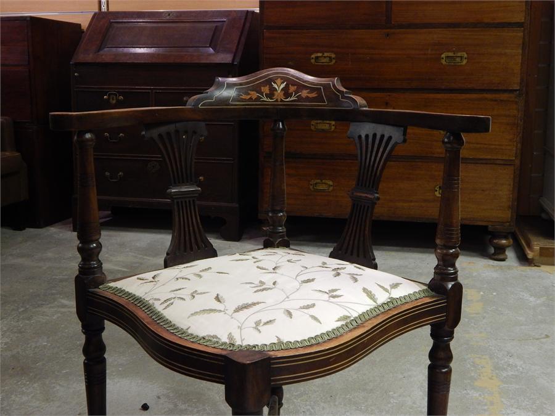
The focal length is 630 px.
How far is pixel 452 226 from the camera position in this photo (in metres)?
1.20

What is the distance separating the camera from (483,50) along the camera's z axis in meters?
2.78

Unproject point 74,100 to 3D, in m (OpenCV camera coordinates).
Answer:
(-1.04, -0.55, 3.25)

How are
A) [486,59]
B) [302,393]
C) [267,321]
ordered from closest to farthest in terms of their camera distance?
[267,321] < [302,393] < [486,59]

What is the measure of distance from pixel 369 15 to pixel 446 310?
1954mm

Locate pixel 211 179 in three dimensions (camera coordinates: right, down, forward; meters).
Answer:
(-0.33, -0.14, 3.18)

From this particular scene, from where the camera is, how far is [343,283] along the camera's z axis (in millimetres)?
1167

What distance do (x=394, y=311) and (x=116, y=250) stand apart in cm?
211

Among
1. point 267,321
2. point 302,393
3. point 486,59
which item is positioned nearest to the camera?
point 267,321

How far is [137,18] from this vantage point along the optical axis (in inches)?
131

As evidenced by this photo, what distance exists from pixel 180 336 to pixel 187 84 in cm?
228

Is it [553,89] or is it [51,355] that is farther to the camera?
[553,89]

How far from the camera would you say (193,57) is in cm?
309

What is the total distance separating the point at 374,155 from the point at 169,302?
1.87 ft

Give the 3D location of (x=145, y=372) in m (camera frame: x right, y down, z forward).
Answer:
(-0.37, 0.46, 1.78)

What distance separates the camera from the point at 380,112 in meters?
1.36

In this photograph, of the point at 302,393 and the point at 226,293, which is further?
the point at 302,393

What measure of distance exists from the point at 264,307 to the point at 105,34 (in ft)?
8.70

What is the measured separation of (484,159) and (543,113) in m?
0.74

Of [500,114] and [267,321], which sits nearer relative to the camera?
[267,321]

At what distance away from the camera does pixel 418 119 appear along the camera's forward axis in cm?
125

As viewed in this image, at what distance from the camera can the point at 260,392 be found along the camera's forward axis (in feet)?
3.06

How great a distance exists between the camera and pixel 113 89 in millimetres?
3209
